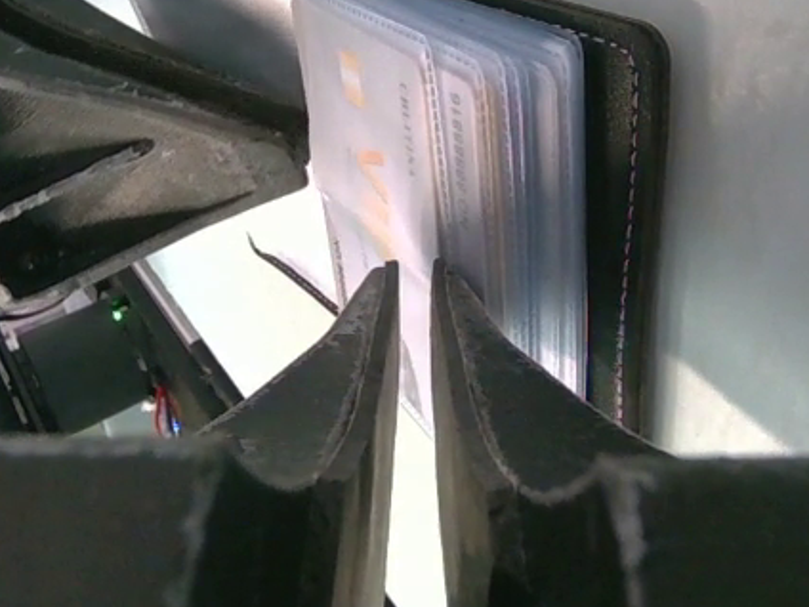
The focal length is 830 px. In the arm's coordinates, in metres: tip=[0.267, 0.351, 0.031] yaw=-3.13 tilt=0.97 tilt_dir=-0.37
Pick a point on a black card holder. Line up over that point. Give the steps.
Black card holder: at (622, 44)
Where the gripper would land: (508, 239)
Error right in the picture ~ 0.024 m
Error up in the picture ~ 0.050 m
Picture right, in the arm's axes = (cos(yaw), sin(yaw)) = (cos(-3.13), sin(-3.13)) = (-1.000, -0.012)
Picture up, in the arm's axes = (-sin(yaw), cos(yaw)) = (0.012, -1.000)
Move = error right * picture right + error up * picture up = 0.024 * (-1.000, -0.012) + 0.050 * (0.012, -1.000) = (-0.023, -0.050) m
Target = tip + move = (0.267, 0.351) + (-0.023, -0.050) = (0.244, 0.301) m
Distance to move = sqrt((-0.023)**2 + (-0.050)**2) = 0.055 m
Lined up before the move (within 0.02 m)? 0.055 >= 0.02, so no
